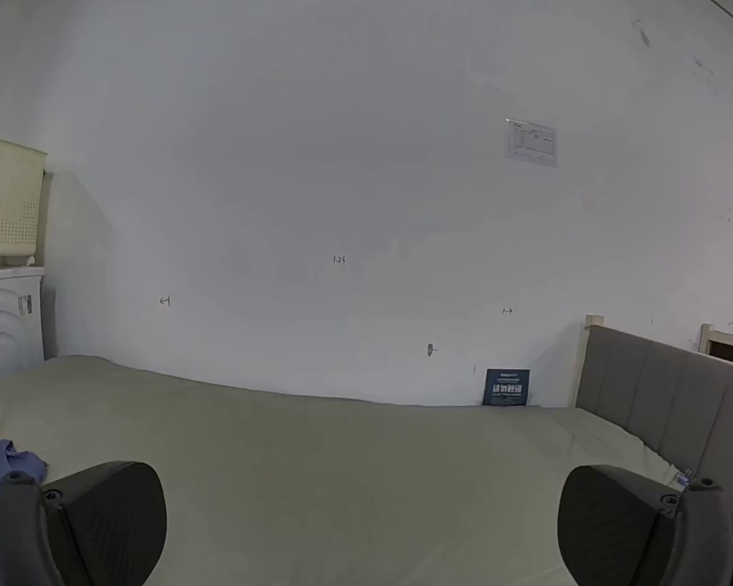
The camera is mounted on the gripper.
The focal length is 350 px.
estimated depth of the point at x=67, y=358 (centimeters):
104.4
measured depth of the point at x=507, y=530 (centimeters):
50.6
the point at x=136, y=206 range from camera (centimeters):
115.3
